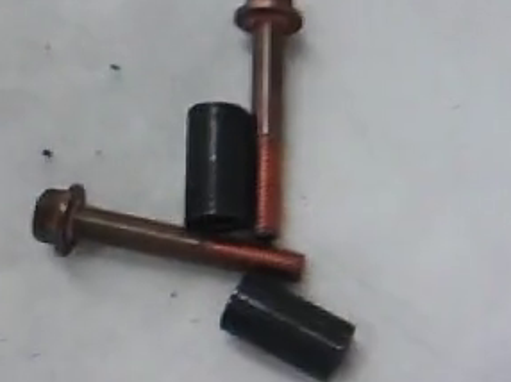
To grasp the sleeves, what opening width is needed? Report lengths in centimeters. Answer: approx. 1.8 cm
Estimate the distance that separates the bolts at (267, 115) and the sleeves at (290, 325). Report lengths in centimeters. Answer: approx. 6.5 cm
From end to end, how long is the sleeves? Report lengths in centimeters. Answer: approx. 3.6 cm
